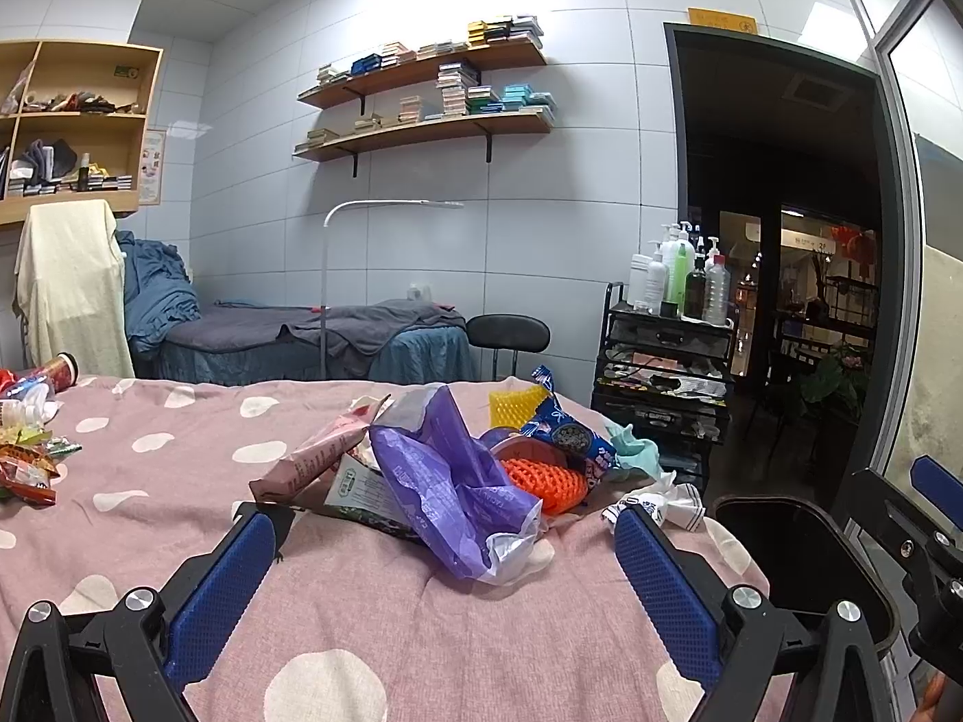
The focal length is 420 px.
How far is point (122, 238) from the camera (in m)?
1.947
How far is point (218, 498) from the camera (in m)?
0.354
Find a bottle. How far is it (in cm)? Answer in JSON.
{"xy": [656, 272], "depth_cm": 102.1}
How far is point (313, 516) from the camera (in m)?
0.303
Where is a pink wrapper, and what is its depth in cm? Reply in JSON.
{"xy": [324, 449], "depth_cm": 30.0}
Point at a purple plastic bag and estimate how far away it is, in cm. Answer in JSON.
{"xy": [450, 486], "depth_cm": 28.3}
